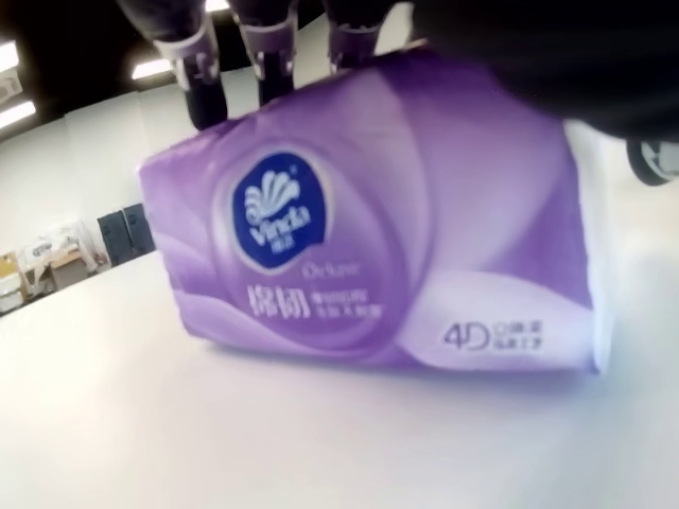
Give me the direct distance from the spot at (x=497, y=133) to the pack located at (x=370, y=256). ~1.4 inches.
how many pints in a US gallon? There are 8 US pints in a US gallon.
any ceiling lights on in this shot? Yes, a few at the top left.
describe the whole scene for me A purple Vinda tissue pack is right in front of the camera, above a plain white surface, with dark gripper fingers reaching in from the top. Behind it is a room with white walls, a dark ceiling with lit fixtures, and some boxes and clutter off to the left.
